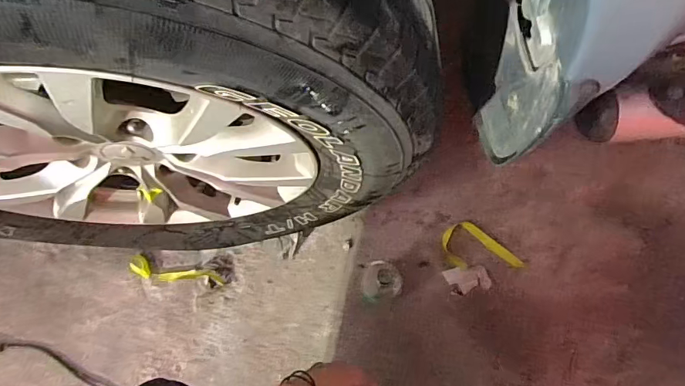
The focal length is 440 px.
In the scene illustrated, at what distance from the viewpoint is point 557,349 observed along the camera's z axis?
82.0 cm

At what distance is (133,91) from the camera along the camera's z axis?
1.323 ft

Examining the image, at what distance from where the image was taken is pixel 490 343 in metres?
0.81

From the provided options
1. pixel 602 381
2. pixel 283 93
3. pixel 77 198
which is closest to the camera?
pixel 283 93

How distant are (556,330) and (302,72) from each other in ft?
2.50

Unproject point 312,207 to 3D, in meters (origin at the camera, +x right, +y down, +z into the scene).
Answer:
(-0.048, 0.022, 0.686)

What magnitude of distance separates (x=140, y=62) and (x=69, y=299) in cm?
79.3

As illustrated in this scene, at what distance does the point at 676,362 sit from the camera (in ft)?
2.68

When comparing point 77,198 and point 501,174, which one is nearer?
point 77,198

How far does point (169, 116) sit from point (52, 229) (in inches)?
15.93

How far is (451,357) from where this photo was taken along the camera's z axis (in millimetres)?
799

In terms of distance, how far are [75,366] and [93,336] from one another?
2.35 inches

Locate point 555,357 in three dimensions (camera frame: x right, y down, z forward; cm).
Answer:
(39.6, 30.7, 81.3)

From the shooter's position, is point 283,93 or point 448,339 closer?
point 283,93

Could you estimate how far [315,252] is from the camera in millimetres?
867

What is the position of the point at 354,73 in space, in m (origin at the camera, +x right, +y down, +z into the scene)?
(0.009, -0.092, 0.336)

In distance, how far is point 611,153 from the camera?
92.1 cm

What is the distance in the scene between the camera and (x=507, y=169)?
2.889 ft

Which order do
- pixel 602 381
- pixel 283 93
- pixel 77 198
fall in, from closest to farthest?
pixel 283 93, pixel 77 198, pixel 602 381

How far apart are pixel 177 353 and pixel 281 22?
0.72 metres

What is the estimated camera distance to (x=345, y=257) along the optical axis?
86.4 centimetres

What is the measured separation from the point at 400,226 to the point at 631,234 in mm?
480

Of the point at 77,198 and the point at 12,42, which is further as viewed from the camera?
the point at 77,198
